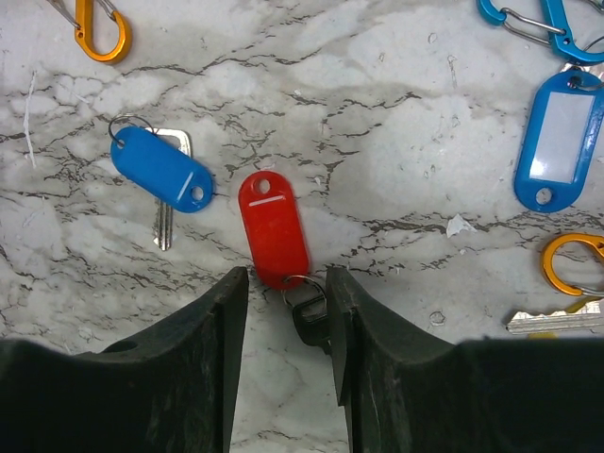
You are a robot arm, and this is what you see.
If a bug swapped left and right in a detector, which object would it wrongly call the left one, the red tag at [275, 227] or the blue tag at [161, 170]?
the red tag

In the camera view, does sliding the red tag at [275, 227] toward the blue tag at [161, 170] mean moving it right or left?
left

